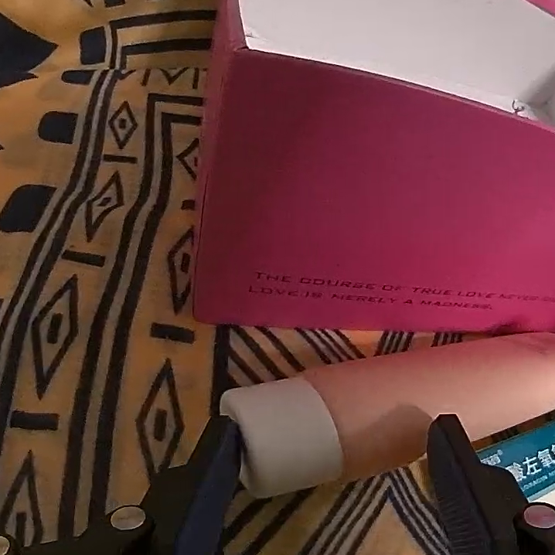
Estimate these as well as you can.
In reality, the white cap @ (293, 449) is 23 mm wide.
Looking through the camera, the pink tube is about 125 mm away.
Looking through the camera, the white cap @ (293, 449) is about 116 mm away.
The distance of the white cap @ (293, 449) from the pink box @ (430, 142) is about 84 mm.
